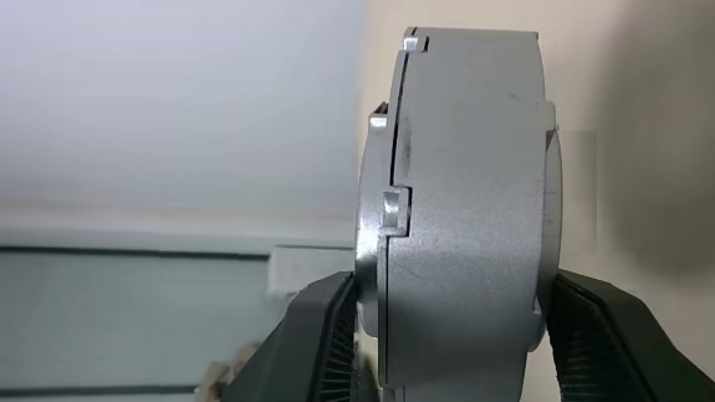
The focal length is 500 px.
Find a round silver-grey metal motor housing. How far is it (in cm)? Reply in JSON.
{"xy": [460, 218], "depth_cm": 8.7}
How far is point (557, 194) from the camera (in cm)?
8.8
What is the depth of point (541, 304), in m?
0.09
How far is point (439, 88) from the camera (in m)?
0.10
